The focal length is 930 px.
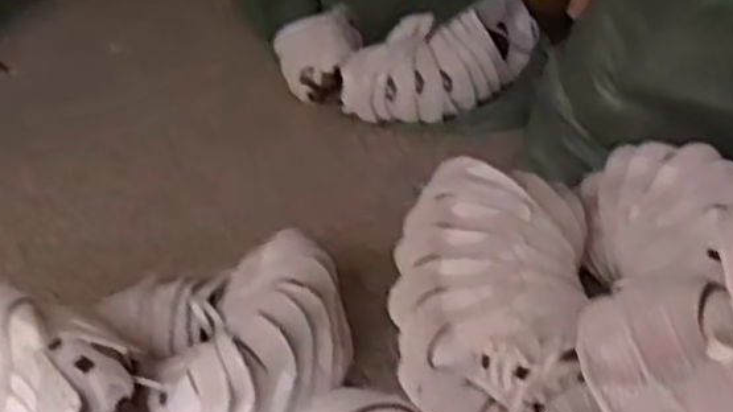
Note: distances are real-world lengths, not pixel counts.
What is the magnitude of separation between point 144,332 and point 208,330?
0.072m

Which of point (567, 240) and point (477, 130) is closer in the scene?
point (567, 240)

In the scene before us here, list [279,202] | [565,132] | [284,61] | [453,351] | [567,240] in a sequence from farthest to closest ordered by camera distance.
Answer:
[284,61] > [279,202] > [565,132] > [567,240] > [453,351]

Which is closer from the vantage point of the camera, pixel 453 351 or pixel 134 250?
pixel 453 351

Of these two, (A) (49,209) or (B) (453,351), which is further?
(A) (49,209)

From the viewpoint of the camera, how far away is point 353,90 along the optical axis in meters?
1.573

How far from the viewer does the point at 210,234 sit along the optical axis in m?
1.462

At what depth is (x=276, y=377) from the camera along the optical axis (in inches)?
39.60

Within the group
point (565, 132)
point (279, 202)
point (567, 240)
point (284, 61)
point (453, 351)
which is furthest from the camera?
point (284, 61)

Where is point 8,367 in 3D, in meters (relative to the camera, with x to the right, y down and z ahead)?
(-0.355, 0.162, 0.948)

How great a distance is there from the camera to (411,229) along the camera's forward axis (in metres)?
1.027

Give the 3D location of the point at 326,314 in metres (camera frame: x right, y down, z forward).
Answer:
(-0.045, 0.127, 1.076)

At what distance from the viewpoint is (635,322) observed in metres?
0.362

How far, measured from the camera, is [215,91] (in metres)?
1.683

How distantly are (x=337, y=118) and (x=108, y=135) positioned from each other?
38.7 cm

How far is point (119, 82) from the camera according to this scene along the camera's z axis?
5.745 ft

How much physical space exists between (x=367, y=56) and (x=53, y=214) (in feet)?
1.837

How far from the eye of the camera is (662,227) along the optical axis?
97.6 cm

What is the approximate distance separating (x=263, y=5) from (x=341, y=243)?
728 mm

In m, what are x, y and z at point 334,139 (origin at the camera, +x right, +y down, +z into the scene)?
(-0.053, -0.113, 1.595)

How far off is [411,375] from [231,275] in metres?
0.280

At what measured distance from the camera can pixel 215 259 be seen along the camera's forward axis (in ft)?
4.703

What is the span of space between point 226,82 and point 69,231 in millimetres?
417
